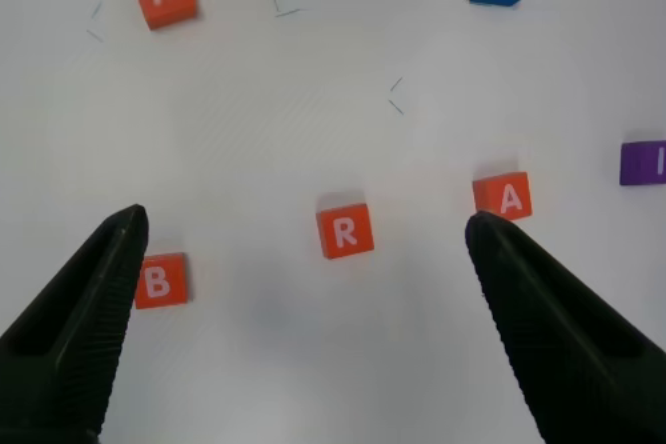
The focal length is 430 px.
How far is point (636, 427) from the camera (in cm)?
6.6
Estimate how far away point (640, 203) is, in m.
0.30
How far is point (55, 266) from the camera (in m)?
0.26
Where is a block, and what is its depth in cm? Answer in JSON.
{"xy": [649, 158], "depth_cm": 28.6}
